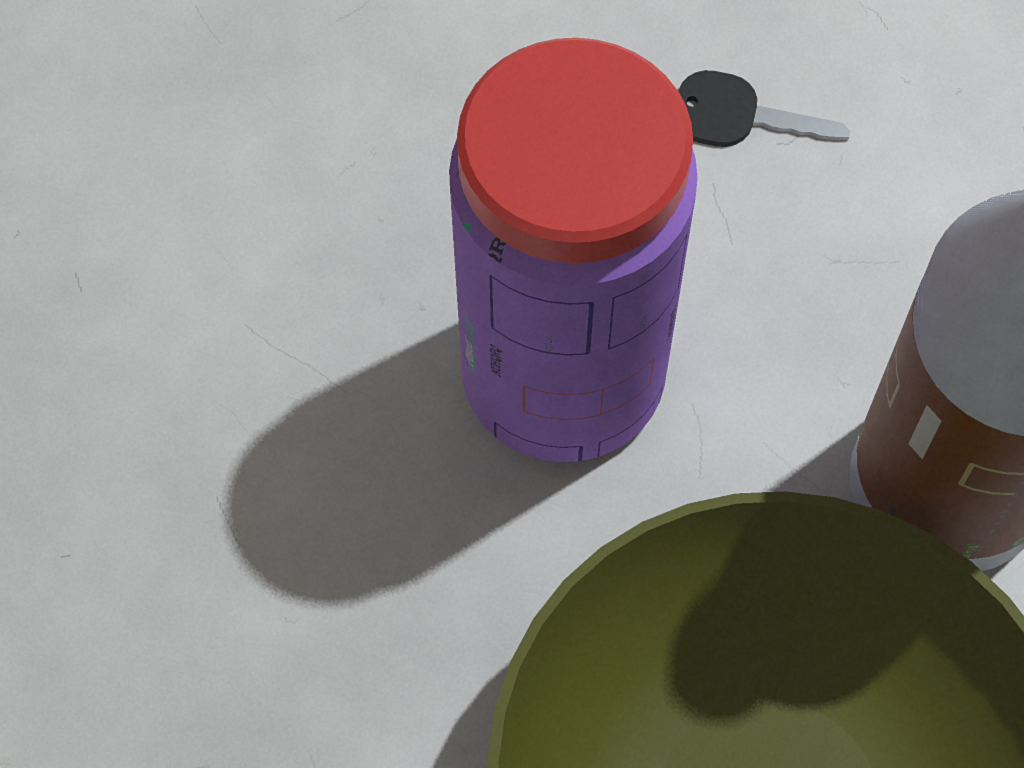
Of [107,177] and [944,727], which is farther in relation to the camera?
[107,177]

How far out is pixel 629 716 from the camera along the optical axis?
1.910ft

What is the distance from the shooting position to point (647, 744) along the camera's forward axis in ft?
1.910

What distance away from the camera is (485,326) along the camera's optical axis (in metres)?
0.550

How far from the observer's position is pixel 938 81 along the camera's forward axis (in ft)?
2.217

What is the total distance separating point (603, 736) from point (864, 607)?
0.274ft

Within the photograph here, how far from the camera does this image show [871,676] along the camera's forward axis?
58.6 centimetres

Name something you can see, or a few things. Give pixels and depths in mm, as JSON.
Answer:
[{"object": "key", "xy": [739, 112], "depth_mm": 668}]

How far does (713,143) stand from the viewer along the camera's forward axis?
0.665 metres

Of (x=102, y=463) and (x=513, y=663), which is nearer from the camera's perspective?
(x=513, y=663)

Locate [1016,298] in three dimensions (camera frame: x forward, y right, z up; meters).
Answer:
(0.476, 0.118, 0.020)

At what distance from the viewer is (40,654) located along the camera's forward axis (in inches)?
23.56

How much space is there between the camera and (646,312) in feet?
1.756

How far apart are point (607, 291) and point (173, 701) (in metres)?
0.188

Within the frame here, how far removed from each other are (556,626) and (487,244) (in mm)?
115

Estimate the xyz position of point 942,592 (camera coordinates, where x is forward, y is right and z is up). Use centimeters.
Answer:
(56.8, 12.0, -5.8)

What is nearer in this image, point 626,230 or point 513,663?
point 626,230

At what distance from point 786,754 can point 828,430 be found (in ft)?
0.340
